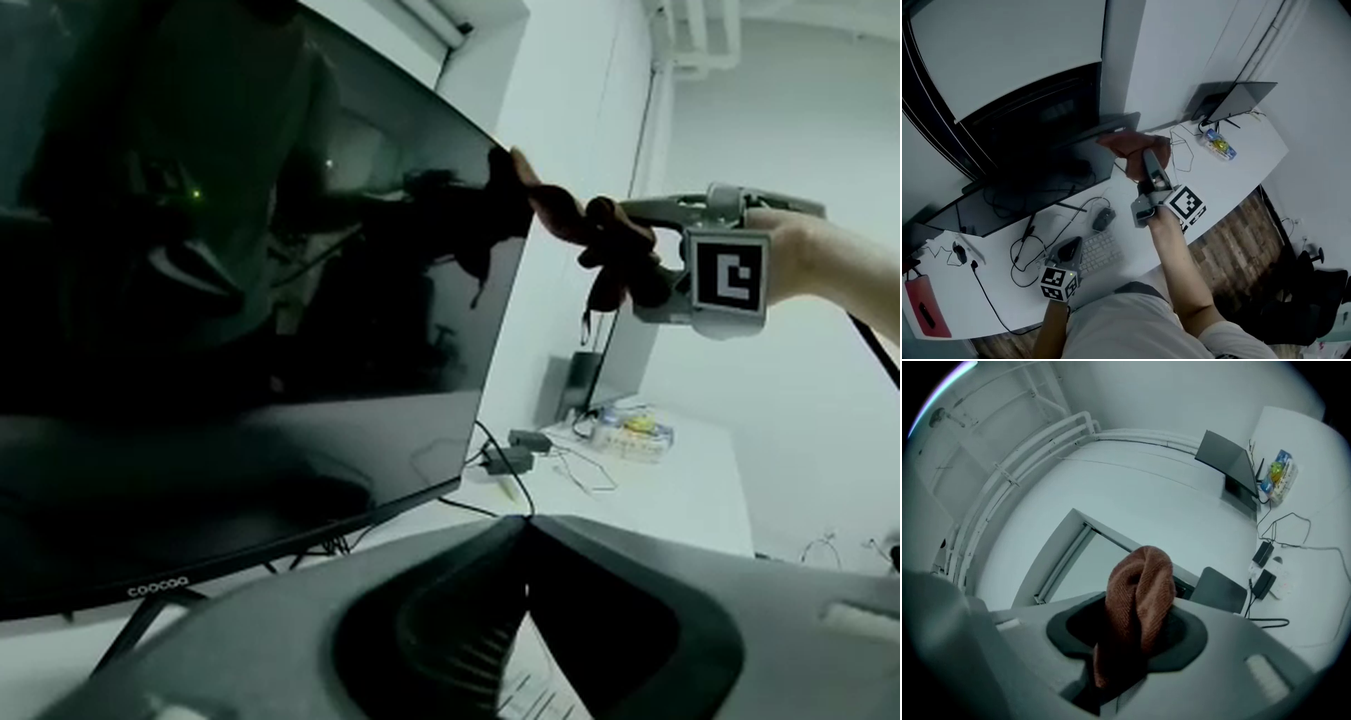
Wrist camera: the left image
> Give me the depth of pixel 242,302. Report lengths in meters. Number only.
0.181
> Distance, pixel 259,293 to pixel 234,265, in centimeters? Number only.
2.1
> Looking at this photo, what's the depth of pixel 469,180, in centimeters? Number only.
26.0
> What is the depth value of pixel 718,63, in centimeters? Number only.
106.2
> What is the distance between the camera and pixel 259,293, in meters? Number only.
0.186
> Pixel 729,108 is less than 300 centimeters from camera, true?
Yes.
